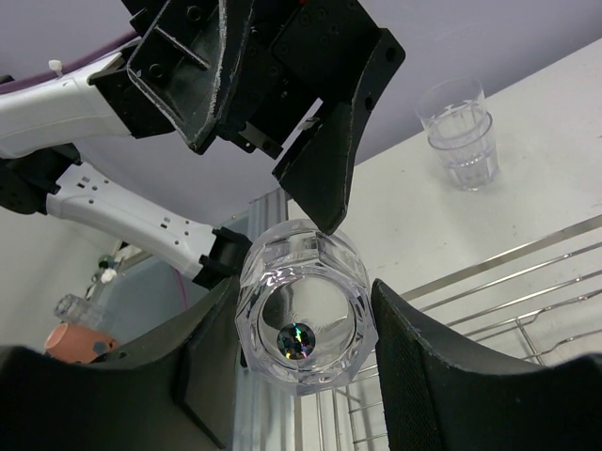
how far the spot at pixel (561, 295) from the spot at pixel (100, 256)
(A) 2.737 m (B) 4.521 m
Answer:
A
What distance is the spot at pixel (364, 26) from the camera at?
(A) 0.201 m (B) 0.360 m
Answer:
A
I need to know if the spot at pixel (100, 256) is closer than 4.4 m to the camera.
(A) Yes (B) No
Answer:
A
How far away from the viewer does the spot at pixel (458, 355) sit?
(A) 0.075 m (B) 0.112 m
Answer:
A
Using depth, how far is the spot at pixel (366, 76) from the spot at pixel (458, 355)?
(A) 0.043 m (B) 0.103 m (C) 0.067 m (D) 0.160 m
Answer:
D
quick q: the spot at pixel (561, 295) farther from cam than the spot at pixel (369, 314)?
(A) Yes (B) No
Answer:
A
Please identify which of the spot at pixel (366, 76) and the spot at pixel (216, 242) is nearest the camera.
(A) the spot at pixel (216, 242) (B) the spot at pixel (366, 76)
Answer:
B
The spot at pixel (216, 242) to the spot at pixel (364, 26), how far?
(A) 0.780 m (B) 0.361 m (C) 0.167 m
Answer:
B
